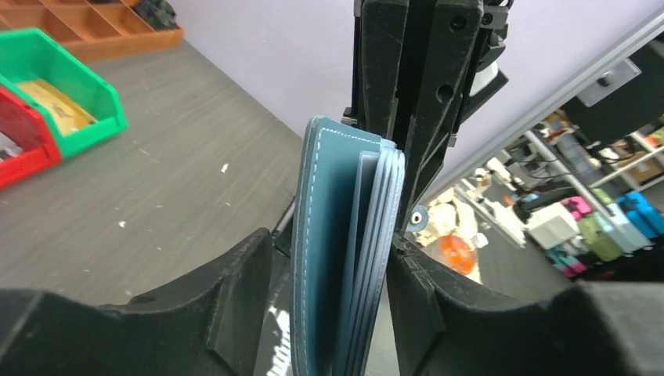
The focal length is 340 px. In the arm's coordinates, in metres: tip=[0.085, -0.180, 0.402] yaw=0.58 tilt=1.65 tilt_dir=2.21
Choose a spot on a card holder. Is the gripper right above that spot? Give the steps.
Card holder: at (353, 164)
Going straight down, the gripper lands: below the picture
Error right in the picture ≈ -0.024 m
Error up in the picture ≈ -0.018 m, ignoring height (the point only appears above the landing spot because of the viewpoint)
Picture right, in the arm's axes = (cos(yaw), sin(yaw)) = (cos(0.58), sin(0.58)) = (0.836, 0.548)
Picture up, in the arm's axes = (-sin(yaw), cos(yaw)) = (-0.548, 0.836)
Move = error right * picture right + error up * picture up = -0.024 * (0.836, 0.548) + (-0.018) * (-0.548, 0.836) = (-0.010, -0.028) m
New position = tip + move = (0.085, -0.180) + (-0.010, -0.028) = (0.075, -0.208) m
Length of the move = sqrt((-0.010)^2 + (-0.028)^2) = 0.030 m
Lined up (within 0.02 m)? 0.030 >= 0.02, so no
